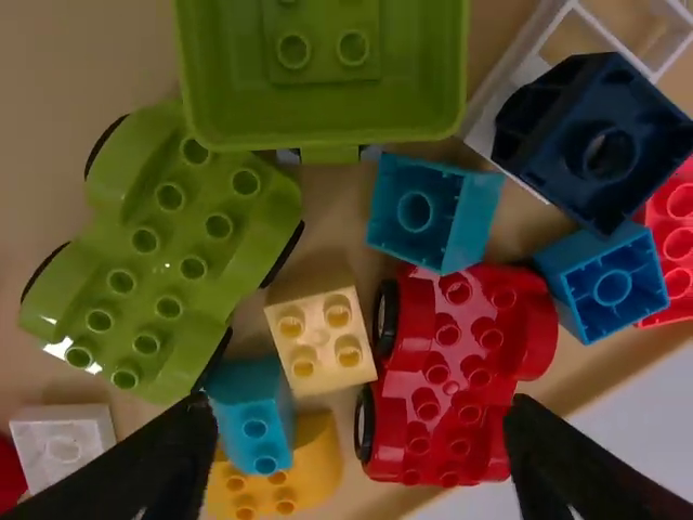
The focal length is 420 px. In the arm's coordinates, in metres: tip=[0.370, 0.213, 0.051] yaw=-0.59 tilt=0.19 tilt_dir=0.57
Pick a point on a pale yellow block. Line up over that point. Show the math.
Pale yellow block: at (323, 362)
Going straight down, the gripper lands at: (345, 321)
Gap right in the picture ≈ -0.008 m
Gap up in the picture ≈ -0.016 m
Picture right, in the arm's axes = (cos(yaw), sin(yaw)) = (cos(-0.59), sin(-0.59)) = (0.831, -0.556)
Picture up, in the arm's axes = (-sin(yaw), cos(yaw)) = (0.556, 0.831)
Move = gap right * picture right + gap up * picture up = -0.008 * (0.831, -0.556) + (-0.016) * (0.556, 0.831) = (-0.016, -0.009) m
Target = tip + move = (0.370, 0.213) + (-0.016, -0.009) = (0.354, 0.204) m
Length of the move = sqrt((-0.016)^2 + (-0.009)^2) = 0.018 m
Lined up to begin with (within 0.02 m)? 0.018 < 0.02, so yes
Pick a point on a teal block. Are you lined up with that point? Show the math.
Teal block: at (252, 421)
Going straight down, the gripper lands at: (345, 321)
Gap right in the picture ≈ -0.033 m
Gap up in the picture ≈ -0.034 m
Picture right, in the arm's axes = (cos(yaw), sin(yaw)) = (cos(-0.59), sin(-0.59)) = (0.831, -0.556)
Picture up, in the arm's axes = (-sin(yaw), cos(yaw)) = (0.556, 0.831)
Move = gap right * picture right + gap up * picture up = -0.033 * (0.831, -0.556) + (-0.034) * (0.556, 0.831) = (-0.046, -0.010) m
Target = tip + move = (0.370, 0.213) + (-0.046, -0.010) = (0.324, 0.203) m
Length of the move = sqrt((-0.046)^2 + (-0.010)^2) = 0.047 m
Lined up (within 0.02 m)? 0.047 >= 0.02, so no
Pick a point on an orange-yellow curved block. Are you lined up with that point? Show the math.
Orange-yellow curved block: at (308, 460)
Going straight down, the gripper lands at: (345, 321)
Gap right in the picture ≈ -0.016 m
Gap up in the picture ≈ -0.065 m
Picture right, in the arm's axes = (cos(yaw), sin(yaw)) = (cos(-0.59), sin(-0.59)) = (0.831, -0.556)
Picture up, in the arm's axes = (-sin(yaw), cos(yaw)) = (0.556, 0.831)
Move = gap right * picture right + gap up * picture up = -0.016 * (0.831, -0.556) + (-0.065) * (0.556, 0.831) = (-0.049, -0.045) m
Target = tip + move = (0.370, 0.213) + (-0.049, -0.045) = (0.321, 0.168) m
Length of the move = sqrt((-0.049)^2 + (-0.045)^2) = 0.067 m
Lined up (within 0.02 m)? 0.067 >= 0.02, so no
